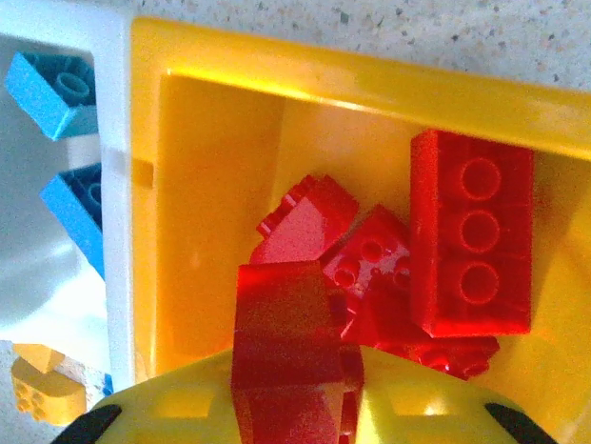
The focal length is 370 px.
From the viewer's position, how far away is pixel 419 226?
0.121 metres

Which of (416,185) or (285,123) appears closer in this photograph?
(416,185)

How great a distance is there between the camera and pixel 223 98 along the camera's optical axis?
106mm

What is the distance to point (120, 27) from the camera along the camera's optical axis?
82 mm

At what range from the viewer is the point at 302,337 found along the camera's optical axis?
0.076 metres

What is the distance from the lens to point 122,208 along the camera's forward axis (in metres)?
0.099

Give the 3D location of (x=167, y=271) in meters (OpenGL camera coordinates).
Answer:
(-0.037, -0.014, -0.107)

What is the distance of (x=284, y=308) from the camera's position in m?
0.084

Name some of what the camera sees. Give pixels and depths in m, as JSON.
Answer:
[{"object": "red brick", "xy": [285, 322], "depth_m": 0.080}, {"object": "yellow container", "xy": [369, 84], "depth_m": 0.068}]

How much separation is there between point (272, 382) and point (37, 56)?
0.169 metres

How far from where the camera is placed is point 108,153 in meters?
0.095

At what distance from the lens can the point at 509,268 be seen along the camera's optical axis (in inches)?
4.28

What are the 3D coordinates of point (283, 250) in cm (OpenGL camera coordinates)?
(-0.5, -1.1, -14.5)

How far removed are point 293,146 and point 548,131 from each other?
105 mm

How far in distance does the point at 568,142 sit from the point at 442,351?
86 millimetres

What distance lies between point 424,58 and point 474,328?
92 mm

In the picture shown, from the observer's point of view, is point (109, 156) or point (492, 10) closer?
point (109, 156)

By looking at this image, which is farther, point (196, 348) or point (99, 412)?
point (196, 348)
